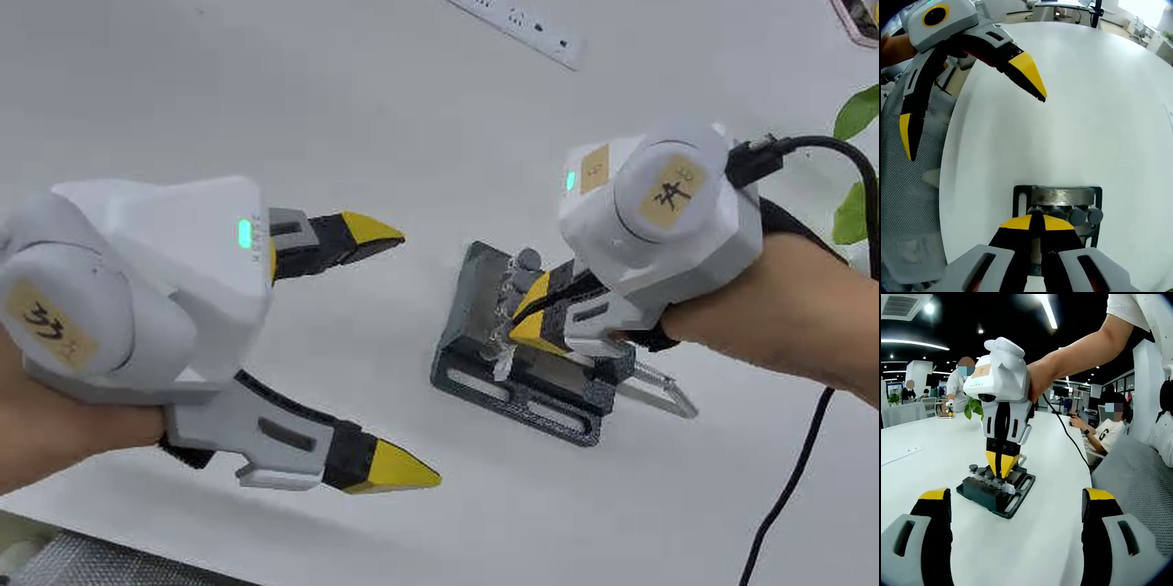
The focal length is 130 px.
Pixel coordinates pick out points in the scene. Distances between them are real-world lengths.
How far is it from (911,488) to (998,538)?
0.23 meters

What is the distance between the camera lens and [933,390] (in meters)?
2.78

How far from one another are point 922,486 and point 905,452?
24.2 cm

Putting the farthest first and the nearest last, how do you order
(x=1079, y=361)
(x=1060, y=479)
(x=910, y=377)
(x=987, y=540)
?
(x=910, y=377)
(x=1060, y=479)
(x=1079, y=361)
(x=987, y=540)

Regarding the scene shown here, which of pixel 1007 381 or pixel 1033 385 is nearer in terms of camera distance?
pixel 1007 381

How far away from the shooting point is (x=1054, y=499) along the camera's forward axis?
26.3 centimetres

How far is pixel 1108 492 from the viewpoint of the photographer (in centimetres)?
25.4

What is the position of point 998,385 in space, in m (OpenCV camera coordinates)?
(-0.029, -0.058, 0.126)

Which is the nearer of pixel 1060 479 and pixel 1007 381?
pixel 1007 381

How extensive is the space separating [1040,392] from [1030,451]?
327mm

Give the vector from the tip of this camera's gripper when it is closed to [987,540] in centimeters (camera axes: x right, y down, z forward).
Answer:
(-4.8, 10.1, 3.2)

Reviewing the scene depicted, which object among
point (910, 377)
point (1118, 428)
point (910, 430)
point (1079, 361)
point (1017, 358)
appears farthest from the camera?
point (910, 377)

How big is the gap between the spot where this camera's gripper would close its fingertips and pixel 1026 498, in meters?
0.16

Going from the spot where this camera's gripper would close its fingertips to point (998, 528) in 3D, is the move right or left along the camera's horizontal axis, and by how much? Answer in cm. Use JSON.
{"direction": "left", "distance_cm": 3.5}

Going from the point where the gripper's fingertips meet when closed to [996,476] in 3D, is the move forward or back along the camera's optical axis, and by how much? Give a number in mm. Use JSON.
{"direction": "forward", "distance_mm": 98}

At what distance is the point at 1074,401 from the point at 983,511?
5188mm

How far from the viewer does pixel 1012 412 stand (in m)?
0.19

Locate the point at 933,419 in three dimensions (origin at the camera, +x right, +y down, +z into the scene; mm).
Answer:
(-791, -177, 884)

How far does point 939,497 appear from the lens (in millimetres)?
76

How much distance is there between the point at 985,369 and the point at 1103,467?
0.38 meters

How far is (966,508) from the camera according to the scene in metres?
0.20

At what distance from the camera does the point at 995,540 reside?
152 mm

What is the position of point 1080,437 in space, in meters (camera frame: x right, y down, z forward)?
(0.345, -0.016, 0.787)

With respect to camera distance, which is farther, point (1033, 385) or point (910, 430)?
point (910, 430)

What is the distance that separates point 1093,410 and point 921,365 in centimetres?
642.2

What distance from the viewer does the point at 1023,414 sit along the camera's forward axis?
0.18 meters

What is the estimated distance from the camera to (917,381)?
3365mm
